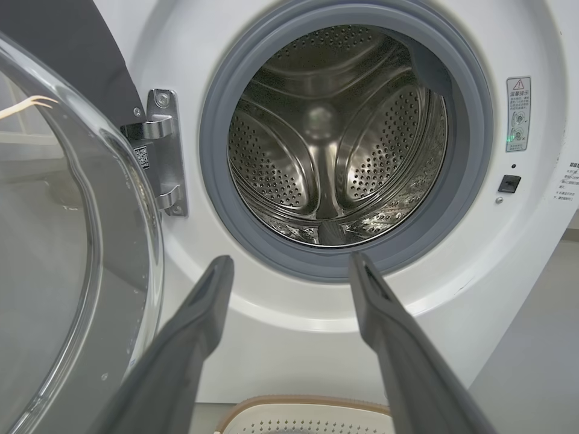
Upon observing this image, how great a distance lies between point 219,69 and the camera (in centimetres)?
26.5

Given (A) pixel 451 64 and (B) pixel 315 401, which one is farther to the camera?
(B) pixel 315 401

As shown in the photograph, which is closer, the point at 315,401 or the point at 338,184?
the point at 315,401

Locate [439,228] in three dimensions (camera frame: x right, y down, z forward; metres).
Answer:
(0.180, 0.014, 0.356)

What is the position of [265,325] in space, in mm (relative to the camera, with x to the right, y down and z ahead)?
(-31, 144, 403)

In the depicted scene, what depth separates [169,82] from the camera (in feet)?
0.875

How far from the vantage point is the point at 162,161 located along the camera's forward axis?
0.945ft

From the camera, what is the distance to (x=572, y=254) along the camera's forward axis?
3.286 ft

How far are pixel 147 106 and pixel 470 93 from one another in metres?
0.302

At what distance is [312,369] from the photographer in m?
0.454

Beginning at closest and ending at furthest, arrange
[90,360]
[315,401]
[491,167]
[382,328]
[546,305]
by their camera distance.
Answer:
[382,328]
[90,360]
[491,167]
[315,401]
[546,305]

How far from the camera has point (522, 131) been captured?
29.5 centimetres

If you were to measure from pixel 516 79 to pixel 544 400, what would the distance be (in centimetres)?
62.6

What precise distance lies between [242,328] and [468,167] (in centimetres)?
33.7

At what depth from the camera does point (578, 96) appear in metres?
0.262

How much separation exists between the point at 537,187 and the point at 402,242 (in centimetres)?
15.9

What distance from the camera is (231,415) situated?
0.384 meters

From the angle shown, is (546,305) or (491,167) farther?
(546,305)

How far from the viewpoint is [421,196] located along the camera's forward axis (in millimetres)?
385

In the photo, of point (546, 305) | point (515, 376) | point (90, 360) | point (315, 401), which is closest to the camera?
point (90, 360)

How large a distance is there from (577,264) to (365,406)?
102.7 cm

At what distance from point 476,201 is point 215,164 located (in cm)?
29.5

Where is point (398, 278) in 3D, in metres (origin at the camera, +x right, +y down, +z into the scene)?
(0.144, 0.081, 0.393)
